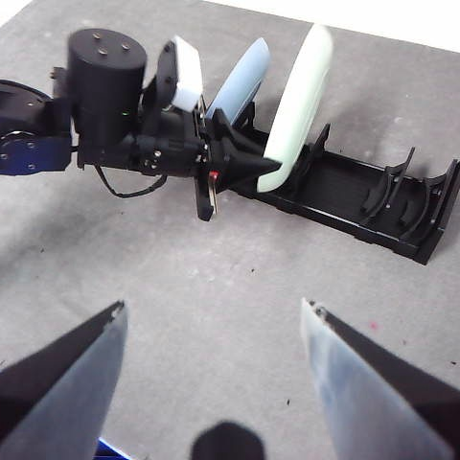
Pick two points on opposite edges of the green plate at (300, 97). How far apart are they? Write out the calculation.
Physical span ≈ 17.7 cm
Opposite edges: (270, 190), (324, 27)
Span in pixels = √((324 - 270)² + (190 - 27)²) = 172 px
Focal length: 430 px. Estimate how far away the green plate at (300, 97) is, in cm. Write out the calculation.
Distance = focal length · physical span / span in pixels = 430 · 17.7 / 172 = 44.2 cm
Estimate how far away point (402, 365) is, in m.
0.09
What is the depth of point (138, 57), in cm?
34.9
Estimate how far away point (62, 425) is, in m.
0.09
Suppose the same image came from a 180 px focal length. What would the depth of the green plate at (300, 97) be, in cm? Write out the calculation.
Distance = focal length · physical span / span in pixels = 180 · 17.7 / 172 = 18.5 cm
